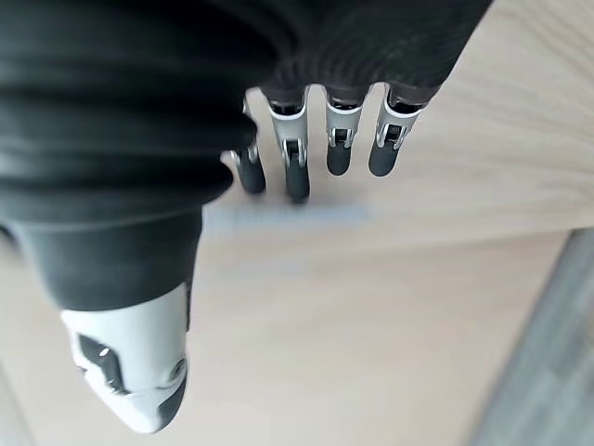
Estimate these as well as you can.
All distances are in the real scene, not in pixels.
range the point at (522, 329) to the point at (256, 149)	74 centimetres
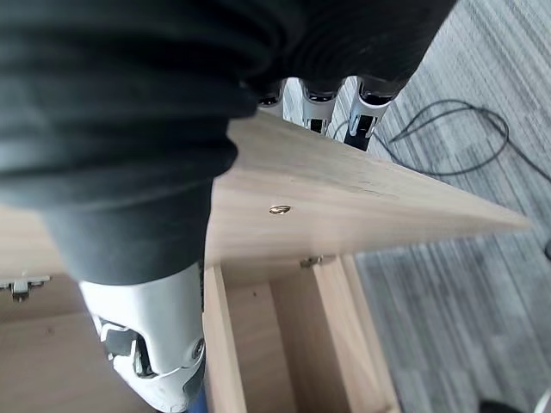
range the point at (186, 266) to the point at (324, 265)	73 centimetres
